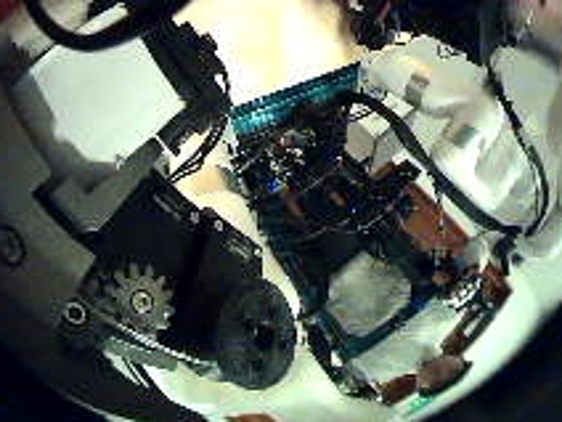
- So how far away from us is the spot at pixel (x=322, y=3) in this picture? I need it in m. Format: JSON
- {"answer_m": 0.171}
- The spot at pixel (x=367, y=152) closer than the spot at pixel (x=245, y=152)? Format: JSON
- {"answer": false}
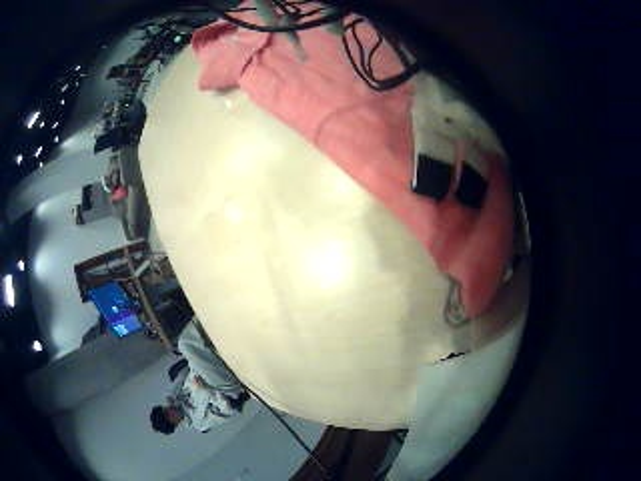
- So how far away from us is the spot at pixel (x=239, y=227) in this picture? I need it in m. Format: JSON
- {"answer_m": 0.132}
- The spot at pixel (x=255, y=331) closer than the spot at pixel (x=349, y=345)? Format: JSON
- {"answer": false}
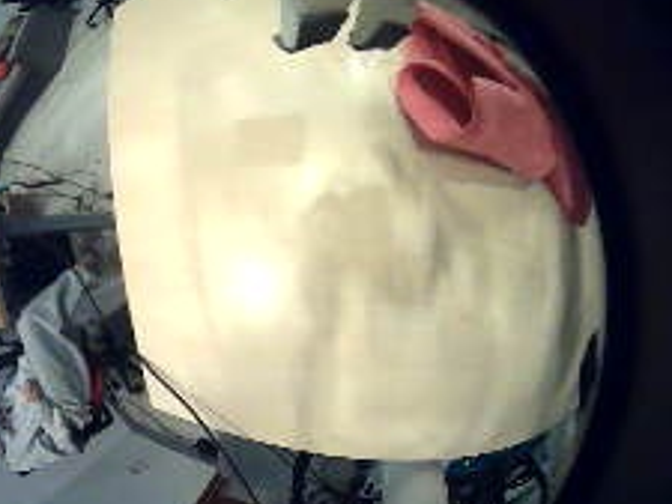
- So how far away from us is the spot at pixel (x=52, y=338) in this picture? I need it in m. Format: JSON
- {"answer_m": 0.272}
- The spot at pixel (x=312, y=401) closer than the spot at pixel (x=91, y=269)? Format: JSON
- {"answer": true}
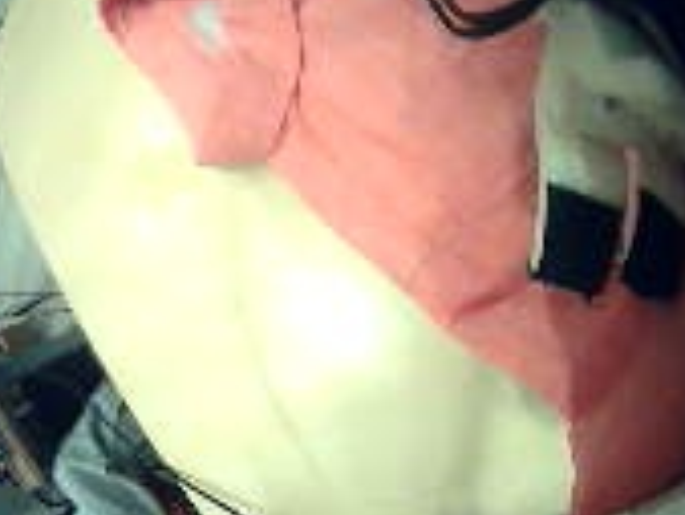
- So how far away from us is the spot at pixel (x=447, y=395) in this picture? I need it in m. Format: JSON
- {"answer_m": 0.174}
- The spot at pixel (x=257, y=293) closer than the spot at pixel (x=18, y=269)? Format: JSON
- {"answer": true}
